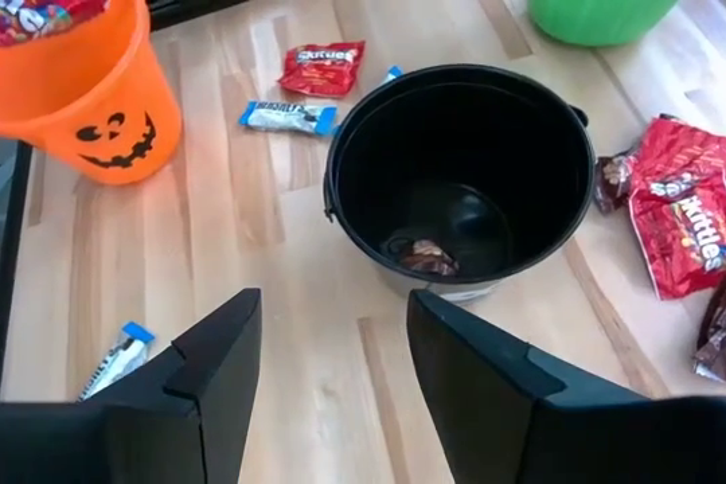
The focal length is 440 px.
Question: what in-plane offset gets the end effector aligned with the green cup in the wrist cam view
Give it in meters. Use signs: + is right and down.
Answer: [0.224, -0.098]

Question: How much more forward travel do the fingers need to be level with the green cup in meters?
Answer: 0.308

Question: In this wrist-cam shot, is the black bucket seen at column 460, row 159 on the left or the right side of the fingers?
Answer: right

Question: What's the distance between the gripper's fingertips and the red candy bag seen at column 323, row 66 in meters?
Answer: 0.386

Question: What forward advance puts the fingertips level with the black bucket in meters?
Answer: 0.247

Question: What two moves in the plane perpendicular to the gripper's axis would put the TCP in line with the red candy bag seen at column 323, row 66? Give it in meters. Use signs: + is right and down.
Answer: [0.008, -0.064]

